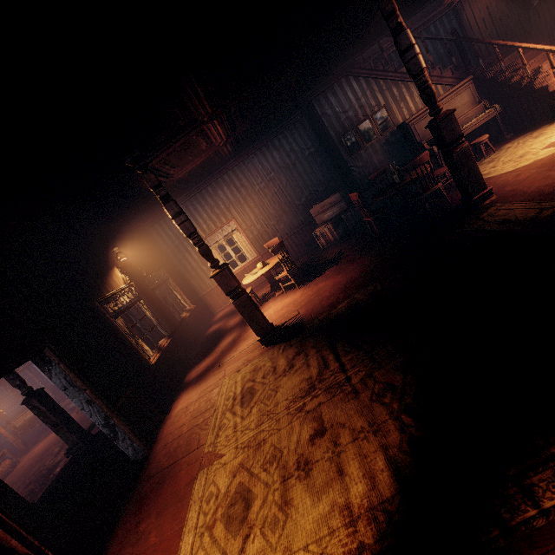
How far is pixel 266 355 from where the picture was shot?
15.7ft

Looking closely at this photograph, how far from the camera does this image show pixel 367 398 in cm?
267

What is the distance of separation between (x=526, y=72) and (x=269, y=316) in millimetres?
8267

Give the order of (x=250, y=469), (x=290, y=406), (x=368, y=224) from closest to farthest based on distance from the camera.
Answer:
1. (x=250, y=469)
2. (x=290, y=406)
3. (x=368, y=224)

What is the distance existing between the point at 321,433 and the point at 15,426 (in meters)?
19.2

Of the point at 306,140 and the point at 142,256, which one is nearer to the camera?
the point at 142,256

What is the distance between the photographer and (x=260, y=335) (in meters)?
5.15

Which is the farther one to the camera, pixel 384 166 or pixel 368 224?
pixel 384 166

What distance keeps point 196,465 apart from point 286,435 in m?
1.38

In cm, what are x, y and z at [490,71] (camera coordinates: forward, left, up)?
(726, -557, 539)

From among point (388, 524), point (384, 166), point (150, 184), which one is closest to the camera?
point (388, 524)

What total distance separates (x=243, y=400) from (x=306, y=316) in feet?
6.34

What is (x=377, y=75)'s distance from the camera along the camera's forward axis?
757 centimetres

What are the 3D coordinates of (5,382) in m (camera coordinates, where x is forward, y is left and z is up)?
(17.42, 17.07, -6.61)

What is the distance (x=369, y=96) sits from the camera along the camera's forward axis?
7738 mm

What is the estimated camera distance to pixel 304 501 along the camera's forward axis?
7.14 feet

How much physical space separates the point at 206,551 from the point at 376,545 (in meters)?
1.51

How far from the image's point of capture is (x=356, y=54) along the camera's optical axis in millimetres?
7219

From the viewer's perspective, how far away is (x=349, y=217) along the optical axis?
8.48 metres

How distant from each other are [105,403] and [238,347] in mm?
2539

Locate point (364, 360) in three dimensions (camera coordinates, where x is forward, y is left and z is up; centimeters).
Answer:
(315, -99, -94)

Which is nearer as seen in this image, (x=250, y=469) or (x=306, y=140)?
(x=250, y=469)

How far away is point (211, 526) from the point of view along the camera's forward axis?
250 cm
